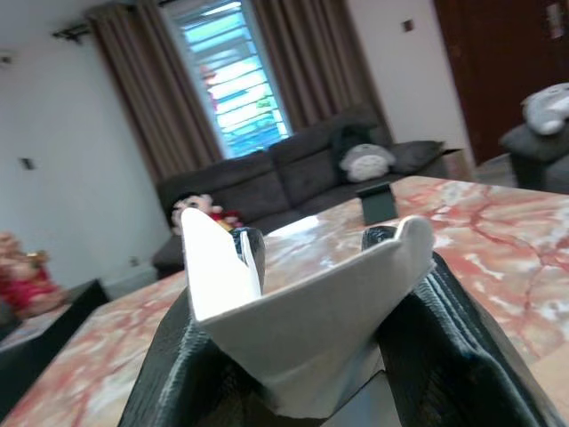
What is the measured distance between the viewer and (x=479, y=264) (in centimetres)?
44.1

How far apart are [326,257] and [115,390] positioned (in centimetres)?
37.3

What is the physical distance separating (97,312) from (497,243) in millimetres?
834

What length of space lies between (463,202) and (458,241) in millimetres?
159

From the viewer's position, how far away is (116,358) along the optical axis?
1.851 ft

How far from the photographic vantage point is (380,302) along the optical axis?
2.41 inches

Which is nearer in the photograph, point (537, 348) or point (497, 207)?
point (537, 348)

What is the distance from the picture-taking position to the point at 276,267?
67.8 centimetres

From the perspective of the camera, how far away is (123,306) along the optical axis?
31.93 inches

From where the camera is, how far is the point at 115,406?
442mm

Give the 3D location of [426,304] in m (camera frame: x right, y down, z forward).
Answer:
(0.023, 0.016, 0.061)

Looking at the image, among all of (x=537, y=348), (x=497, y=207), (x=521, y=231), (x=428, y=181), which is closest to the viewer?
(x=537, y=348)

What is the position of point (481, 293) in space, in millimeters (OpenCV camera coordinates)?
(208, 88, 388)

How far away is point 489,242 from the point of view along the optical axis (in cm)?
48.1

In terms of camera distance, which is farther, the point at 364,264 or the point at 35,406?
the point at 35,406

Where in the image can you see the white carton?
(302, 311)

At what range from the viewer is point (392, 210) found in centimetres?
71.0
